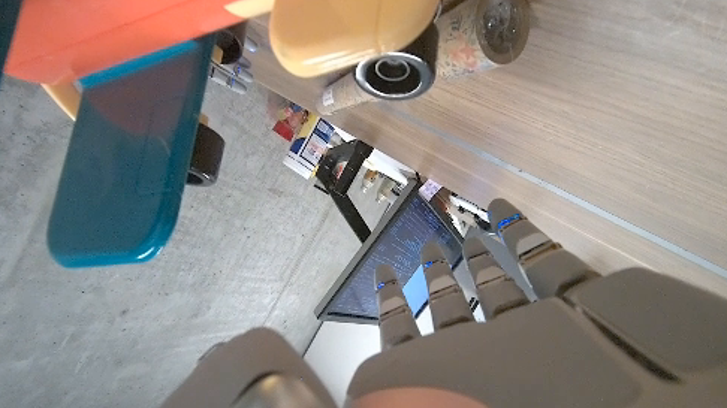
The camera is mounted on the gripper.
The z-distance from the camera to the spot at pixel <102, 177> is 17.9 cm.
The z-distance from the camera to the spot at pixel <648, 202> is 28.0 cm.
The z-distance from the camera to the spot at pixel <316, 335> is 253.6 cm.
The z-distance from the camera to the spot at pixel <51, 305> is 94.4 cm.
